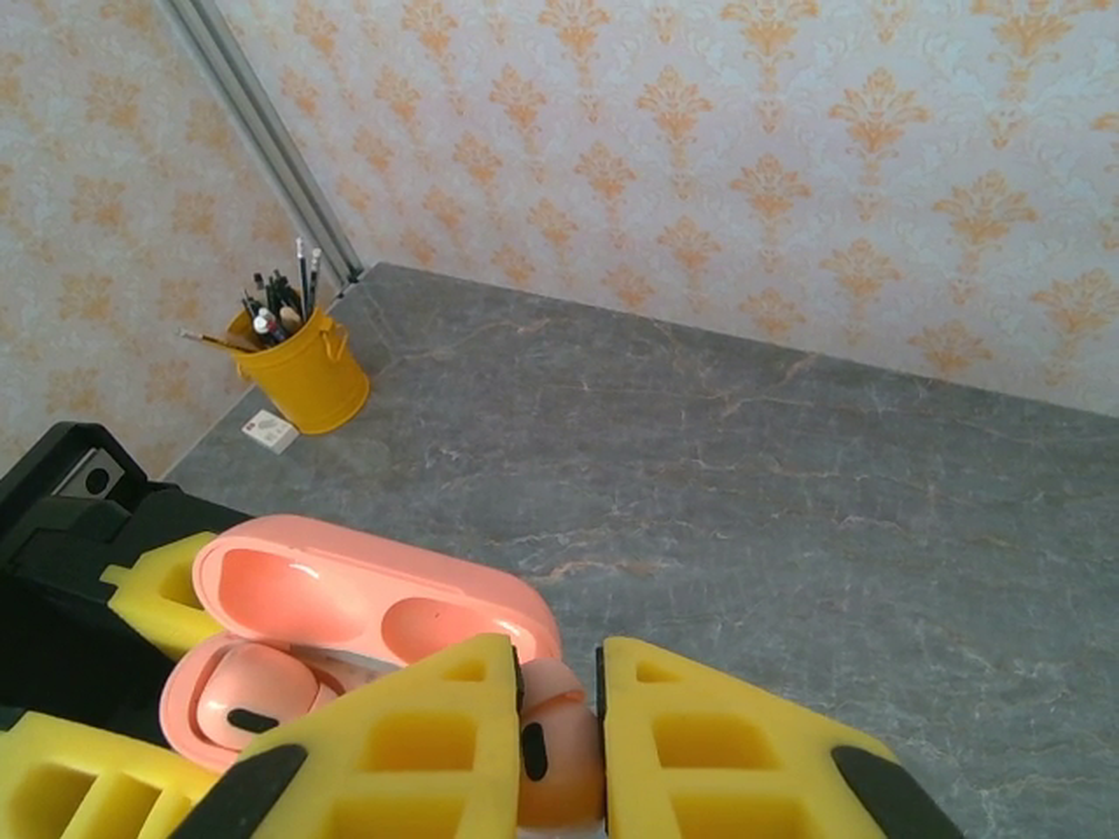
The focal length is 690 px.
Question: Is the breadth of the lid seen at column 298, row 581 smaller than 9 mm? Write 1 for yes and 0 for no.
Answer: 0

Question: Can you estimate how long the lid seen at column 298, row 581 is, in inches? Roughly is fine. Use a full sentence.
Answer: The real-world length of the lid seen at column 298, row 581 comes to approximately 2 in.

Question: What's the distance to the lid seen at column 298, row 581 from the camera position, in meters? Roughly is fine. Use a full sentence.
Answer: In this image, the depth of the lid seen at column 298, row 581 is roughly 0.11 m.

